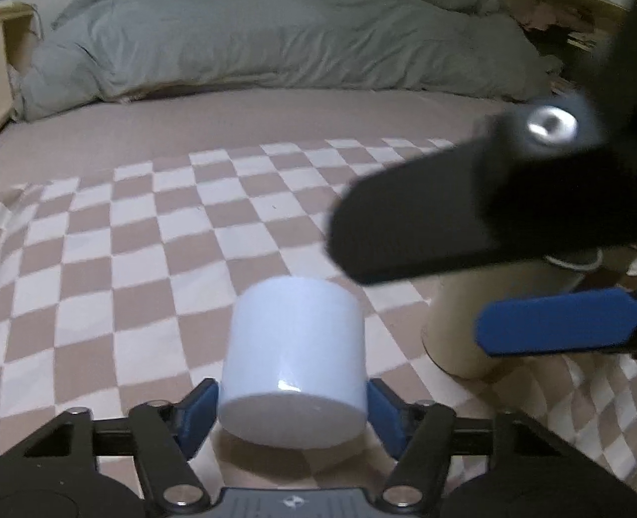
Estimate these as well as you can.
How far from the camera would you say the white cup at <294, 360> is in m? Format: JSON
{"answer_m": 0.124}
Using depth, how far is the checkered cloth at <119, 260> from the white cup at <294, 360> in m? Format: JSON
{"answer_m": 0.182}
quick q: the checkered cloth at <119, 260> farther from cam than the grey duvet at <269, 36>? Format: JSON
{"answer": false}
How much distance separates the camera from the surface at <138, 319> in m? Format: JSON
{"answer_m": 0.206}
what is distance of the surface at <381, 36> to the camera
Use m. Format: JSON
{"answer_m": 1.032}
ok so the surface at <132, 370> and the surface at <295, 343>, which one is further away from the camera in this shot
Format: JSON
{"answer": "surface at <132, 370>"}
